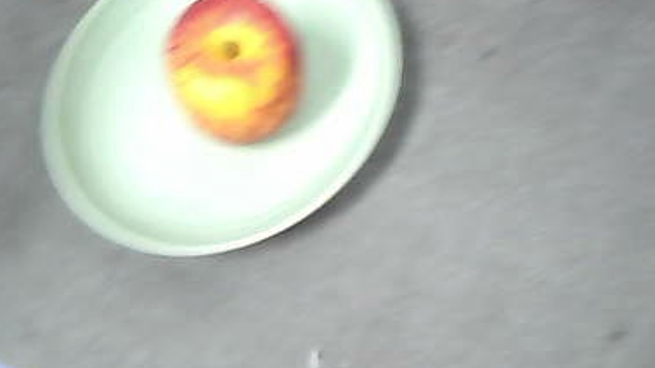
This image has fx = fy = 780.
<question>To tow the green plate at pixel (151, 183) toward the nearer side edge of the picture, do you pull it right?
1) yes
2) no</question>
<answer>2</answer>
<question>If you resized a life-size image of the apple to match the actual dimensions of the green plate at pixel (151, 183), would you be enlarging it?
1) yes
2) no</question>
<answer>1</answer>
